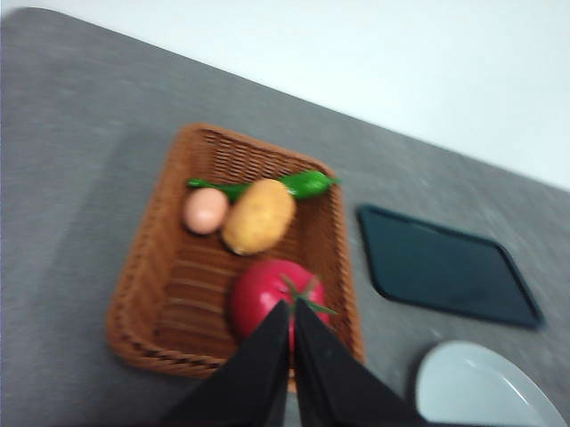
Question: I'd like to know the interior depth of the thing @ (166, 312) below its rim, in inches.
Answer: 2

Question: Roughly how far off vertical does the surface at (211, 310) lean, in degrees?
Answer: 89

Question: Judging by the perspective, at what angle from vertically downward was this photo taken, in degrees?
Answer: 51

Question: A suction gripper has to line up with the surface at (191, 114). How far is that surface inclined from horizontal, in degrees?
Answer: 0

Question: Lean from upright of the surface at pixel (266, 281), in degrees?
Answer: 63

